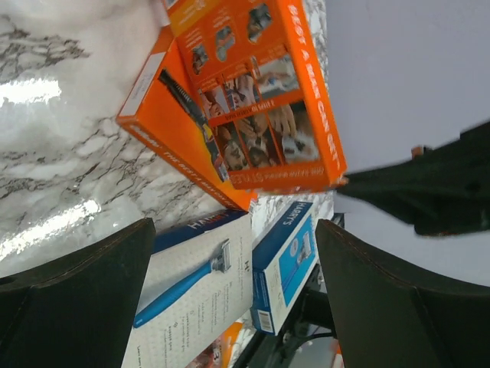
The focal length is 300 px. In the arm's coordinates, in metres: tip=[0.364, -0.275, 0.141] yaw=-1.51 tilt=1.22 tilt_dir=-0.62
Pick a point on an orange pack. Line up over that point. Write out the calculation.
Orange pack: pixel (247, 50)
Where the gripper would land: (91, 209)
Offset right in the picture ≈ 0.051 m
Offset up in the picture ≈ 0.107 m
Picture right, in the arm's axes = (cos(yaw), sin(yaw)) = (cos(-1.51), sin(-1.51)) = (0.061, -0.998)
Picture up, in the arm's axes = (-sin(yaw), cos(yaw)) = (0.998, 0.061)
Move = offset right × picture right + offset up × picture up = 0.051 × (0.061, -0.998) + 0.107 × (0.998, 0.061) = (0.110, -0.044) m
New position = tip + move = (0.364, -0.275) + (0.110, -0.044) = (0.474, -0.319) m
Length of the move = √(0.110² + (-0.044)²) = 0.118 m
Lined up already (within 0.02 m)? 0.118 ≥ 0.02, so no
